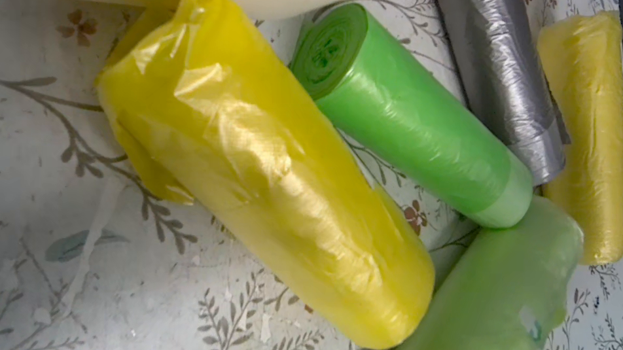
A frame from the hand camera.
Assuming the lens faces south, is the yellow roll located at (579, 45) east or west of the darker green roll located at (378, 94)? west
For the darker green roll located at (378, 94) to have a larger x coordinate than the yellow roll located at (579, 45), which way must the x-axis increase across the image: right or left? left
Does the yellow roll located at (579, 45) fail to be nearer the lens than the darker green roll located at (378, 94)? yes
